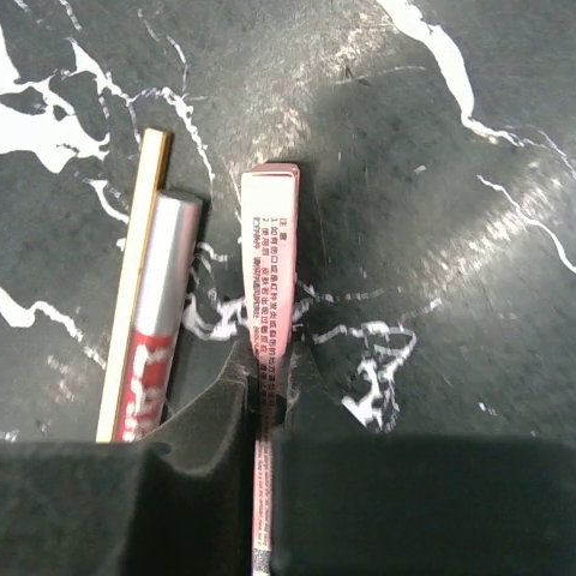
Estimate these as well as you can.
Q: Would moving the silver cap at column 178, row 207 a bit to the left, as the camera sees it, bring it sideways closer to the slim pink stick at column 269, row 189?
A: No.
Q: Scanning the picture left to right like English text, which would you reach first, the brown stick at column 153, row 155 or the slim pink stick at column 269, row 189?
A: The brown stick.
